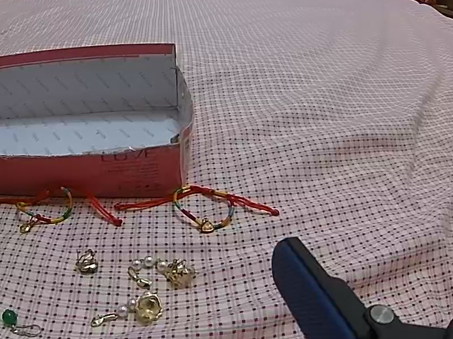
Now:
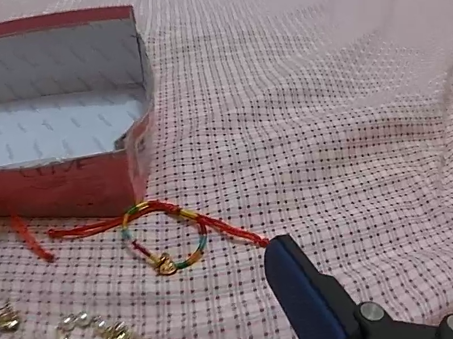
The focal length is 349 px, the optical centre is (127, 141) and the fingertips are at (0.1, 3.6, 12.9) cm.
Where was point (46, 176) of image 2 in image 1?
[119, 161]
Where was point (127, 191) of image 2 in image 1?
[176, 177]
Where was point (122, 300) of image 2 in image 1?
[176, 249]
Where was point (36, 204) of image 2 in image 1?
[105, 186]
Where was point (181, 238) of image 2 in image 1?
[215, 210]
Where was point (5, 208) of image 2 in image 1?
[79, 189]
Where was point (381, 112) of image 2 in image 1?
[361, 129]
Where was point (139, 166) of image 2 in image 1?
[185, 160]
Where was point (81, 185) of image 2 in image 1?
[143, 170]
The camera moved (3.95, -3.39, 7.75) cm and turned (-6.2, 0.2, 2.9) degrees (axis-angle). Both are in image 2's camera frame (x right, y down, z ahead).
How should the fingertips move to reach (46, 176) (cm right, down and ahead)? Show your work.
Match in image 1: (119, 161)
Lens distortion: small
Without the rotation = (119, 161) rotated by (6.2, -0.2, -2.9) degrees = (118, 124)
Parallax in x = 118 - 46 = 72 px
Pixels from centre = 118 - 127 = -9 px
Depth = (focal length * move right - pixels from centre * move ahead) / parallax = (349 * 3.95 - (-9) * 7.75) / 72 = (1378.55 - (-69.75)) / 72 = 1448.3 / 72 = 20.1 cm
Right of the camera ~ -4.8 cm
Down from the camera ~ 2.1 cm
From the fingertips = (right, down, depth) - fingertips = (-4.8, 2.1, 20.1) - (0.1, 3.6, 12.9) = (-4.9, -1.5, 7.2) cm
Is that point where the fingertips would close? no
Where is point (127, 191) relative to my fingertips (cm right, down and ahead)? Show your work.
Match in image 1: (176, 177)
Lens distortion: small
Without the rotation = (176, 177) rotated by (6.2, -0.2, -2.9) degrees = (175, 137)
Parallax in y = 137 - 191 = -54 px
Pixels from centre = 137 - 141 = -4 px
Depth = (focal length * move down - pixels from centre * move ahead) / parallax = (349 * (-3.39) - (-4) * 7.75) / (-54) = (-1183.11 - (-31)) / (-54) = -1152.11 / (-54) = 21.3 cm
Right of the camera = (x - centre x) * depth / focal length = (127 - 127) * 21.3 / 349 = 0.0 cm
Down from the camera = (y - centre y) * depth / focal length = (191 - 141) * 21.3 / 349 = 3.1 cm
From the fingertips = (right, down, depth) - fingertips = (0.0, 3.1, 21.3) - (0.1, 3.6, 12.9) = (-0.1, -0.5, 8.4) cm
Is that point where the fingertips would close? no
